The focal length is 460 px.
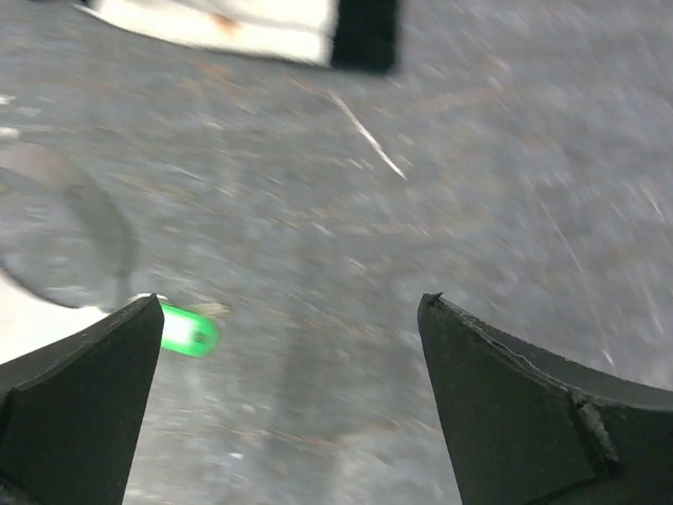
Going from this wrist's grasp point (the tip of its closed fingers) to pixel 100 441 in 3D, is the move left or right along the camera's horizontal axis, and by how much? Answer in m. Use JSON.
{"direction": "left", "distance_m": 0.037}

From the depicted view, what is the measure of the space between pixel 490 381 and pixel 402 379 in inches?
6.00

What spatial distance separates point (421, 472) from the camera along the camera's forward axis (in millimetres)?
237

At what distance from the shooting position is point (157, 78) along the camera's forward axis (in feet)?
0.90

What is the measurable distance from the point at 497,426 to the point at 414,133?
213 mm

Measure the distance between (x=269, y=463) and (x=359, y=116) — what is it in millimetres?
203

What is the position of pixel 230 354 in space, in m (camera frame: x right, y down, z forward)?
(-0.057, 0.055, 0.241)

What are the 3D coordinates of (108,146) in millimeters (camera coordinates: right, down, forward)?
(-137, -64, 262)

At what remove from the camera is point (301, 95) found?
279 millimetres

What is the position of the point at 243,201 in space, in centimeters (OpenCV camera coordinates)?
(-5.4, -3.0, 26.1)

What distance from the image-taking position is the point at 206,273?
0.820ft

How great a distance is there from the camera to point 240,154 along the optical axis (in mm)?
267

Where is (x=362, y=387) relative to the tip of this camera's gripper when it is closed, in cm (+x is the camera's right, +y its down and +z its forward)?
(2.9, 5.5, 9.5)

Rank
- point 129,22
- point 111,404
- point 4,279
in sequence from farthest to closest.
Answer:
1. point 129,22
2. point 4,279
3. point 111,404

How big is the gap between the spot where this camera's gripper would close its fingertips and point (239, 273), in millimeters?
110

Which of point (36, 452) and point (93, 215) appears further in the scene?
point (93, 215)

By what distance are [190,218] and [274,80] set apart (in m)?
0.10

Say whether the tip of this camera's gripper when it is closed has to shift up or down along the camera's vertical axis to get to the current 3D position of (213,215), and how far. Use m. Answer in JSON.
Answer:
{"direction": "up", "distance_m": 0.039}

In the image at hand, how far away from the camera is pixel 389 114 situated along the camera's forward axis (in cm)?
28.1

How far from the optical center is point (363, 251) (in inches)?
10.24

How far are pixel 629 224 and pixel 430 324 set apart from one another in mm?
198

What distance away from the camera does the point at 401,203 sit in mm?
268

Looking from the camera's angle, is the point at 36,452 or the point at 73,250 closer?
the point at 36,452

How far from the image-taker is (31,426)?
7.1cm

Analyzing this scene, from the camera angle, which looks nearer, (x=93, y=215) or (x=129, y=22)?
(x=93, y=215)

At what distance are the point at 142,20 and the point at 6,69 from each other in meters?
0.09

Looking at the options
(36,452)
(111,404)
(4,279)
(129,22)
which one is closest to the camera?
(36,452)
